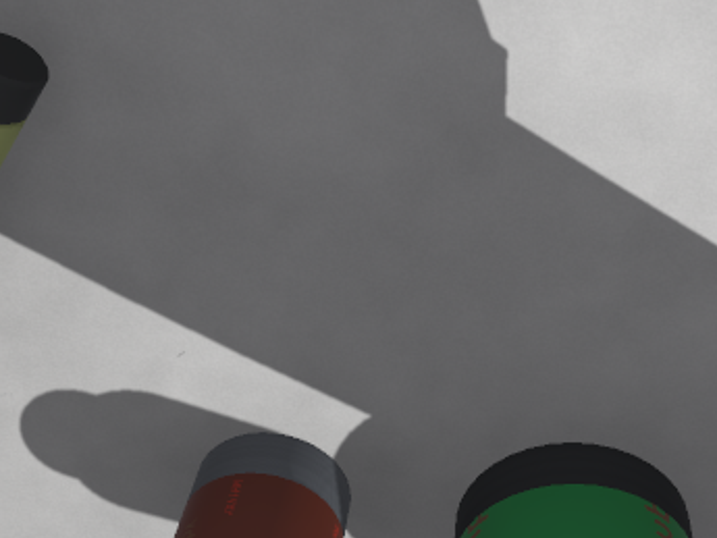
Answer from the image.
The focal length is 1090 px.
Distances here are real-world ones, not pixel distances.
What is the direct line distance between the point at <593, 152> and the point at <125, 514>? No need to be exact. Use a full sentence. The direct distance between the point at <593, 152> and the point at <125, 514> works out to 7 inches.
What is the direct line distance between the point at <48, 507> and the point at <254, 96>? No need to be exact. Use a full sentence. The direct distance between the point at <48, 507> and the point at <254, 96> works out to 6 inches.
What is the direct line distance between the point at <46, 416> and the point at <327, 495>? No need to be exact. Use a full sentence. The direct distance between the point at <46, 416> and the point at <327, 495> works out to 3 inches.
